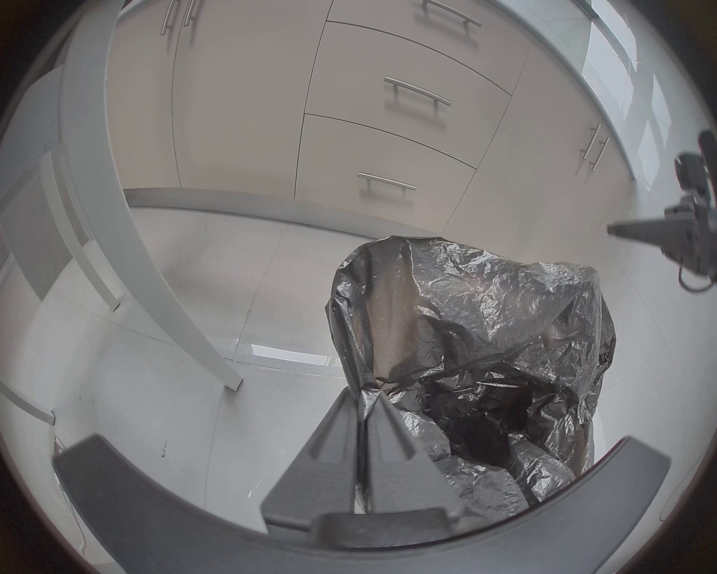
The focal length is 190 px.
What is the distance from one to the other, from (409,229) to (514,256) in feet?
1.536

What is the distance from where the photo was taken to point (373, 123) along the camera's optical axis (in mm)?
354

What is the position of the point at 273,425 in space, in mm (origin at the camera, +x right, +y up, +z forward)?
(-130, -212, 243)

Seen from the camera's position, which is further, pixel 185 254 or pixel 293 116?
pixel 185 254

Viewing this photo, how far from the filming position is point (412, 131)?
36.4 centimetres

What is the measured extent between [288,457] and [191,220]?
71.5cm

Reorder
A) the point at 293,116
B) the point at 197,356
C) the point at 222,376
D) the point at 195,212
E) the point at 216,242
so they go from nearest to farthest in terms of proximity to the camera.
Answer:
the point at 197,356 → the point at 222,376 → the point at 293,116 → the point at 216,242 → the point at 195,212

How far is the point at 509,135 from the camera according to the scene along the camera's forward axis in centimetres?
33.2

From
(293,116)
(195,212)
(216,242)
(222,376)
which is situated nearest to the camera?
(222,376)

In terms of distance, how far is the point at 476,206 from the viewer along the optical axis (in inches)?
19.56

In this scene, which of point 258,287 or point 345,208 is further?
point 345,208

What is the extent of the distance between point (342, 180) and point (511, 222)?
1.852 ft

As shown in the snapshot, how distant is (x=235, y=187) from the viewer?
17.67 inches

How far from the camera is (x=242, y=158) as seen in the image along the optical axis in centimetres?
39.2

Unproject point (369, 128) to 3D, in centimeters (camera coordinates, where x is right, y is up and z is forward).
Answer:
(2.7, 36.3, 36.2)

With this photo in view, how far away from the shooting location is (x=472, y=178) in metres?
0.437

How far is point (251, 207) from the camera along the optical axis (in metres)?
0.545

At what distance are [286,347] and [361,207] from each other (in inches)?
15.97

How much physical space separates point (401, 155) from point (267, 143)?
0.328 metres

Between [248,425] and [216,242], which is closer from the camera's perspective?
[248,425]

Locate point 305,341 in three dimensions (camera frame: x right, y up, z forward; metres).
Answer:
(-0.102, -0.103, 0.358)

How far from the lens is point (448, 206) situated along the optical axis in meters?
0.504

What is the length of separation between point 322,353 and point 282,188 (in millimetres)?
431
